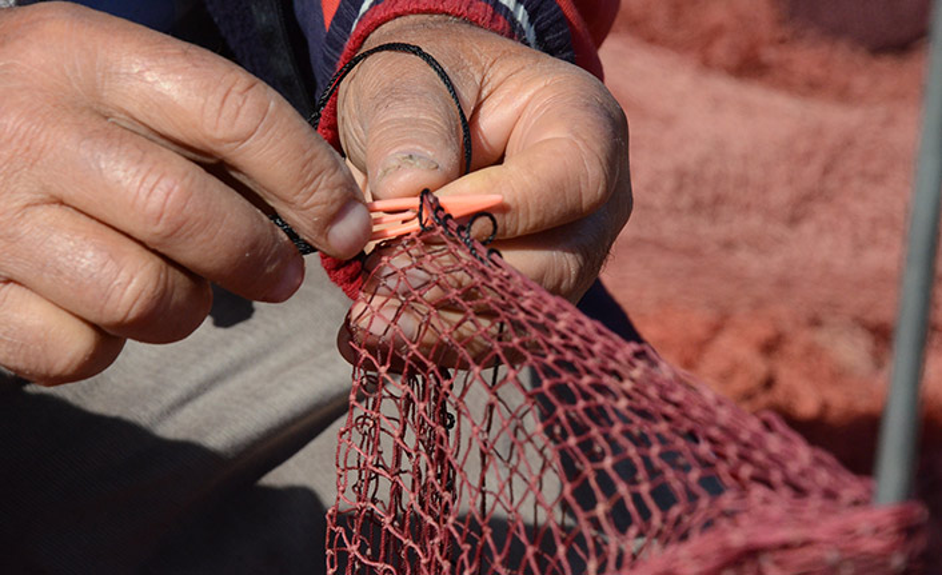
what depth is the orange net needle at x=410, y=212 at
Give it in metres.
Maybe 0.378 metres.
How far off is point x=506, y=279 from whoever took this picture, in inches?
Looks like 13.9 inches.
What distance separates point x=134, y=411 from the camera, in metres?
Maybe 0.484 metres.
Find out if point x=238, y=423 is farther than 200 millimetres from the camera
Yes
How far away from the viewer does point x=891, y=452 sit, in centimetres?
I'd estimate 26.2 centimetres.
